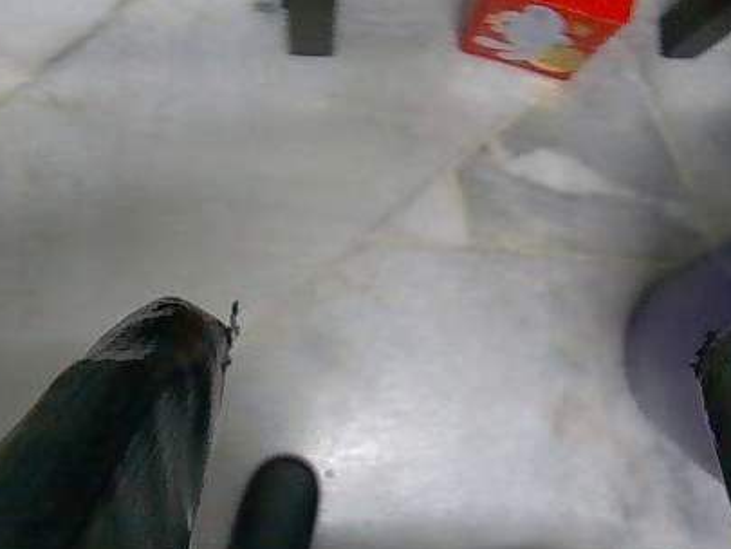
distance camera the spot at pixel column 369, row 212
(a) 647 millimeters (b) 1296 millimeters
(a) 647 millimeters
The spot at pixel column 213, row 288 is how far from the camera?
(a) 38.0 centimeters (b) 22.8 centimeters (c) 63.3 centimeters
(c) 63.3 centimeters
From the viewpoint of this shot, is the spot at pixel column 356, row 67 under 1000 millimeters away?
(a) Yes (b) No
(a) Yes
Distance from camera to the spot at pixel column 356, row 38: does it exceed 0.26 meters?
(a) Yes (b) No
(a) Yes
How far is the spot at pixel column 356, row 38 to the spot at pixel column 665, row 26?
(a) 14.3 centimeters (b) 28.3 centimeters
(b) 28.3 centimeters
